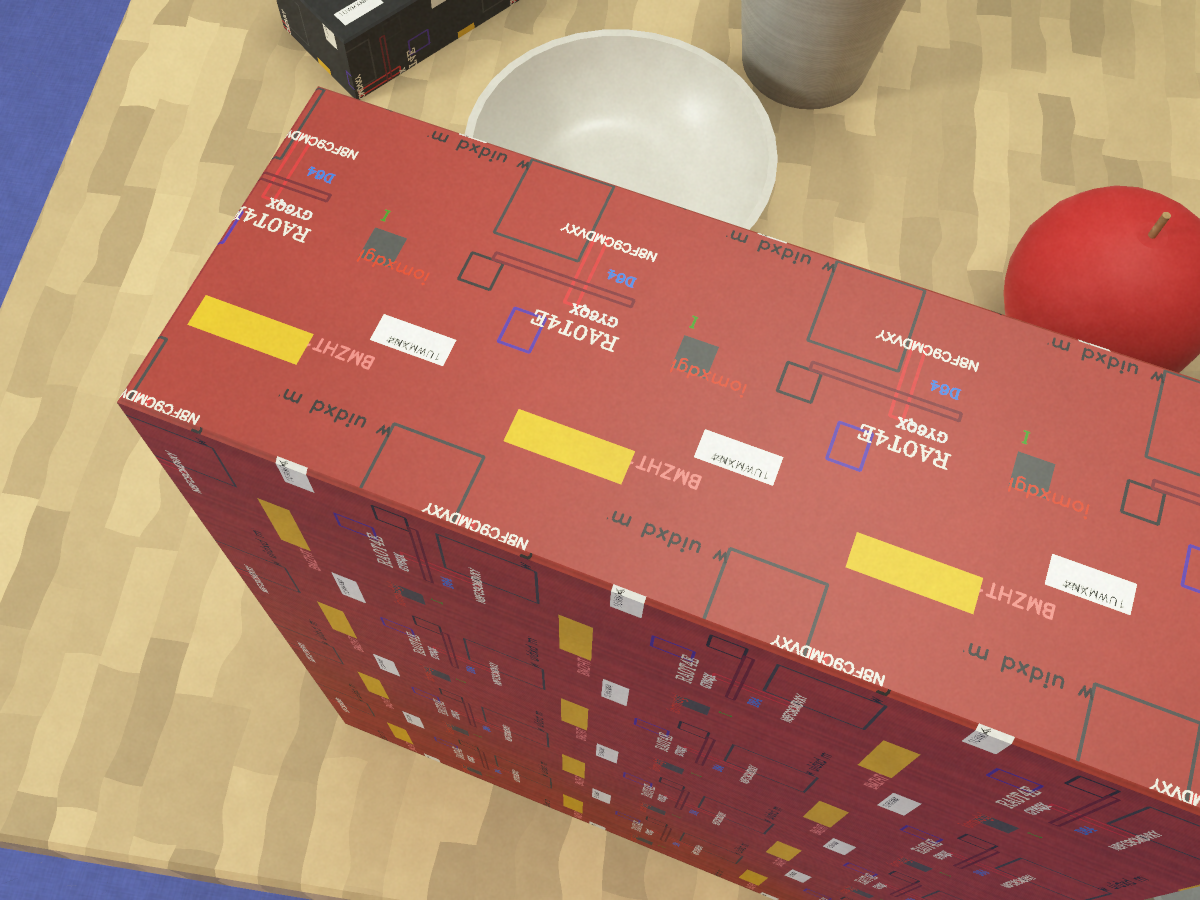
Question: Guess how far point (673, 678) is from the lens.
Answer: About 197 mm

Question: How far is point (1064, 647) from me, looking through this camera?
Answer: About 169 mm

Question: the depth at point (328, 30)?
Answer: About 446 mm

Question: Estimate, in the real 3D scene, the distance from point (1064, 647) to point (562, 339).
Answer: About 84 mm

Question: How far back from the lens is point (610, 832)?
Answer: About 358 mm

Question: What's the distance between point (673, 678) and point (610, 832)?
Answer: About 177 mm

